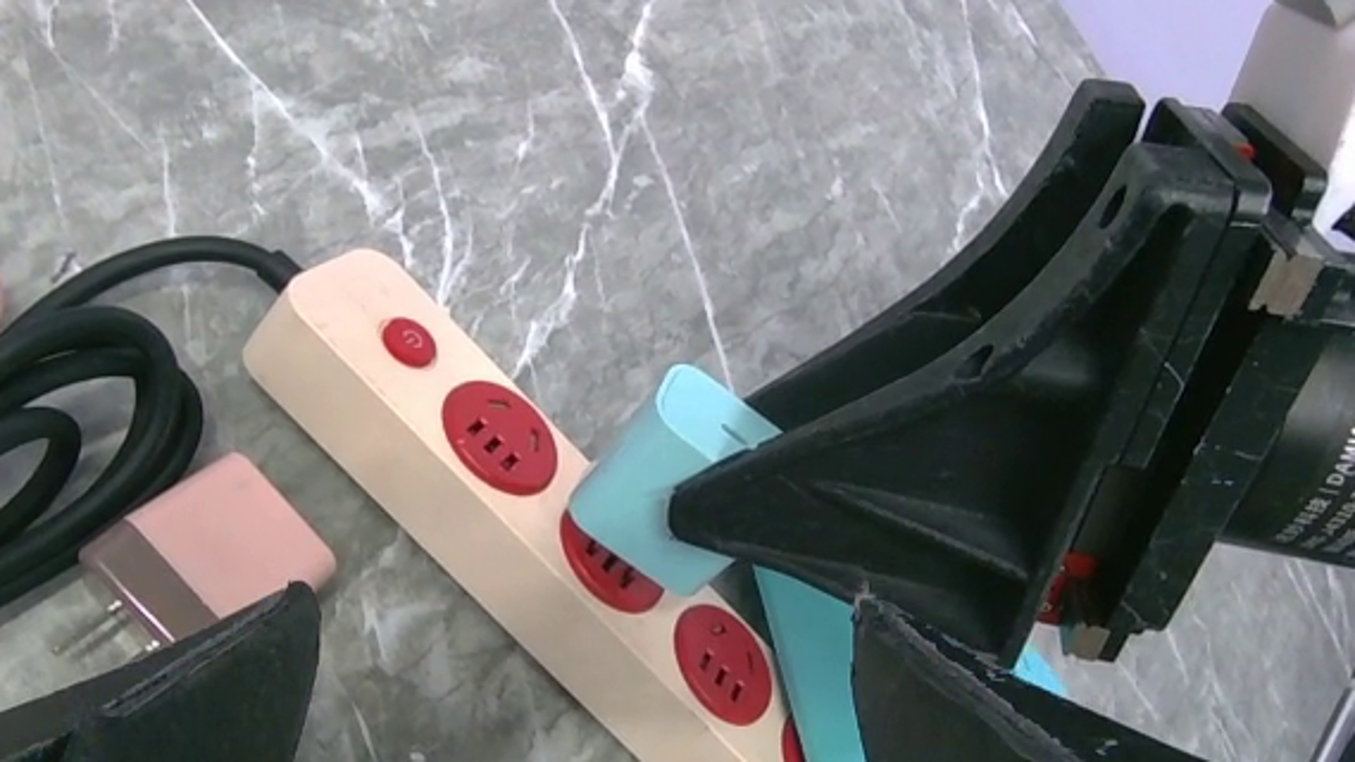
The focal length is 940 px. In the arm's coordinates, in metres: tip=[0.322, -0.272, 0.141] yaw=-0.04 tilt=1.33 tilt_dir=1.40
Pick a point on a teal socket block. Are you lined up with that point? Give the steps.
Teal socket block: at (694, 422)
Spot straight below the gripper: (382, 735)
Gap right in the picture ≈ 0.040 m
Gap up in the picture ≈ 0.060 m
Picture right, in the arm's axes = (cos(yaw), sin(yaw)) = (cos(-0.04), sin(-0.04)) = (0.999, -0.040)
Picture up, in the arm's axes = (-sin(yaw), cos(yaw)) = (0.040, 0.999)
Move = gap right × picture right + gap up × picture up = 0.040 × (0.999, -0.040) + 0.060 × (0.040, 0.999) = (0.042, 0.058) m
Goal = tip + move = (0.322, -0.272) + (0.042, 0.058) = (0.364, -0.214) m
Distance to move = √(0.042² + 0.058²) = 0.072 m
Lined up (within 0.02 m)? 0.072 ≥ 0.02, so no
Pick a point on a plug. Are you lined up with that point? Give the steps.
Plug: at (217, 546)
Spot straight below the gripper: (382, 735)
Gap right in the picture ≈ -0.050 m
Gap up in the picture ≈ 0.035 m
Picture right, in the arm's axes = (cos(yaw), sin(yaw)) = (cos(-0.04), sin(-0.04)) = (0.999, -0.040)
Picture up, in the arm's axes = (-sin(yaw), cos(yaw)) = (0.040, 0.999)
Move = gap right × picture right + gap up × picture up = -0.050 × (0.999, -0.040) + 0.035 × (0.040, 0.999) = (-0.049, 0.037) m
Goal = tip + move = (0.322, -0.272) + (-0.049, 0.037) = (0.273, -0.235) m
Distance to move = √((-0.049)² + 0.037²) = 0.061 m
Lined up (within 0.02 m)? 0.061 ≥ 0.02, so no
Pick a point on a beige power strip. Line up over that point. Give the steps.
Beige power strip: at (353, 351)
Spot straight below the gripper: (382, 735)
Gap right in the picture ≈ -0.029 m
Gap up in the picture ≈ 0.088 m
Picture right, in the arm's axes = (cos(yaw), sin(yaw)) = (cos(-0.04), sin(-0.04)) = (0.999, -0.040)
Picture up, in the arm's axes = (-sin(yaw), cos(yaw)) = (0.040, 0.999)
Move = gap right × picture right + gap up × picture up = -0.029 × (0.999, -0.040) + 0.088 × (0.040, 0.999) = (-0.025, 0.089) m
Goal = tip + move = (0.322, -0.272) + (-0.025, 0.089) = (0.297, -0.183) m
Distance to move = √((-0.025)² + 0.089²) = 0.092 m
Lined up before moving (within 0.02 m)? 0.092 ≥ 0.02, so no
